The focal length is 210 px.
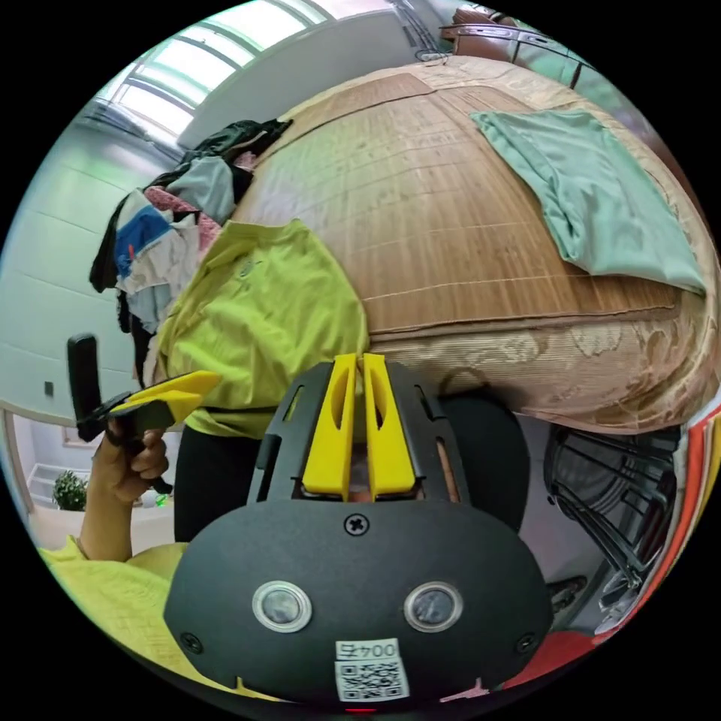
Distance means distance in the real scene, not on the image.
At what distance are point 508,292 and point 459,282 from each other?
47 millimetres

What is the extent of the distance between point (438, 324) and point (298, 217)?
31.8cm

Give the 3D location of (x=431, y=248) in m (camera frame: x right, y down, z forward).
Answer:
(0.075, -0.123, 0.192)

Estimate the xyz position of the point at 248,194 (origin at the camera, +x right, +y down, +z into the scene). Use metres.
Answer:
(-0.361, -0.560, 0.484)

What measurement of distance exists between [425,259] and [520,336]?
11.9 cm

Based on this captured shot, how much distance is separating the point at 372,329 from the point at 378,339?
13 millimetres

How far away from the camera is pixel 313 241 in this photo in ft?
0.845

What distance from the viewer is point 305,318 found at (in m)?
0.244

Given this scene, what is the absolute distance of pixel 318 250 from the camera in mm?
251

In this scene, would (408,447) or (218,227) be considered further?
(218,227)

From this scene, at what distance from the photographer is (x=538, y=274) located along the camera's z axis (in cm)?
13.9

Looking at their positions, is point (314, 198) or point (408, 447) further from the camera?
point (314, 198)

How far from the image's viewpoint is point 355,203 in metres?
0.252

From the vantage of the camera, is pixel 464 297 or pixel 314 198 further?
pixel 314 198

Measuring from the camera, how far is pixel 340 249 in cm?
24.9

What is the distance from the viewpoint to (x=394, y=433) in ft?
0.249

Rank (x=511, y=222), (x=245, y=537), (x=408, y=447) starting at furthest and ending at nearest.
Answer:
(x=511, y=222)
(x=408, y=447)
(x=245, y=537)

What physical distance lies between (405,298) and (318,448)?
17.1cm

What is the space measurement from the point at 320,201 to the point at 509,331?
13.76 inches

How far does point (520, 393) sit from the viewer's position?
16.0cm

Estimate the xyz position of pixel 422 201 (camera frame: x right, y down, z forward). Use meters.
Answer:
(0.078, -0.203, 0.204)

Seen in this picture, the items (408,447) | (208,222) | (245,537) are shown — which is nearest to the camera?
(245,537)

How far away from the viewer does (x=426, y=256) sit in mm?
193
